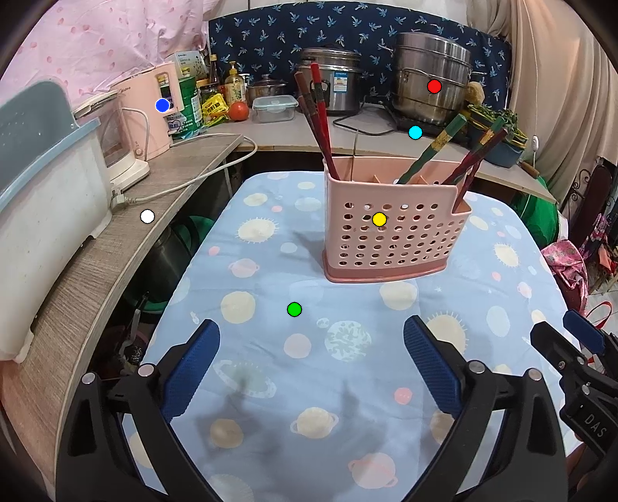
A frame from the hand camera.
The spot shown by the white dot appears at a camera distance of 311 mm.
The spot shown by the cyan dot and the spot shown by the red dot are 184 mm apart.
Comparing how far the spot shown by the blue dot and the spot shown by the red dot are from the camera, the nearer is the spot shown by the blue dot.
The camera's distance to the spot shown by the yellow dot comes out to 236 mm.
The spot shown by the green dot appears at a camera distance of 280 mm.
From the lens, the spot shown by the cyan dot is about 674 mm away.
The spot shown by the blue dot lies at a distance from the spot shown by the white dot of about 378 mm.
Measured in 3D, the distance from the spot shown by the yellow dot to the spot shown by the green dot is 144 mm.
